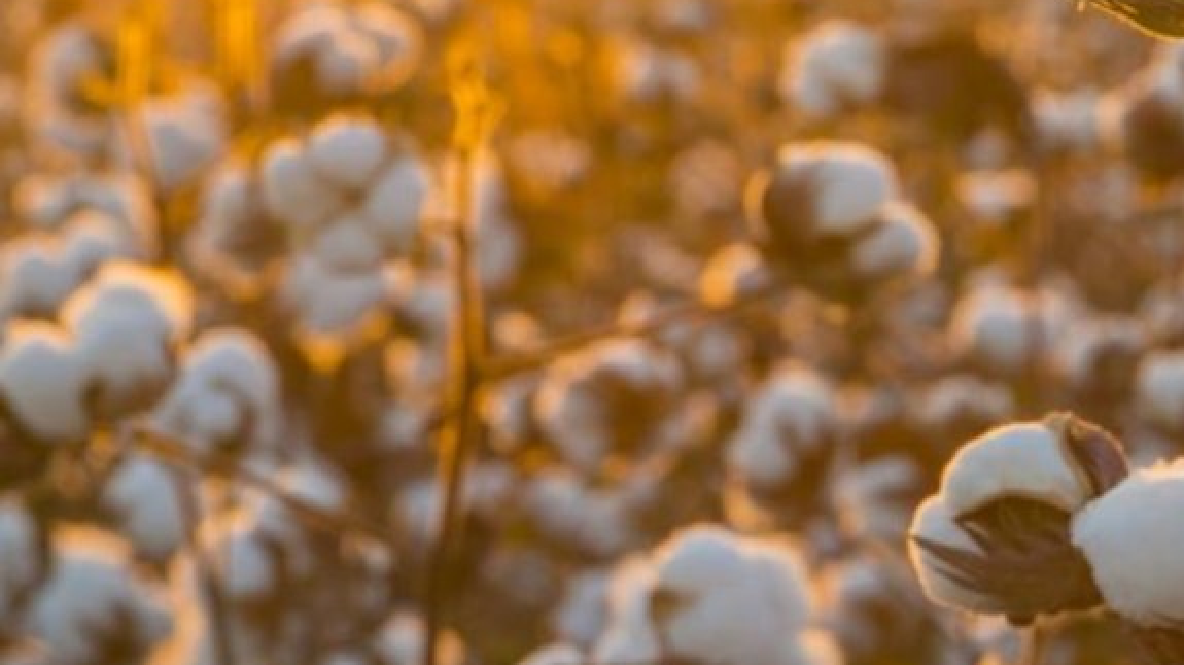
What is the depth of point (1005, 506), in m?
1.411
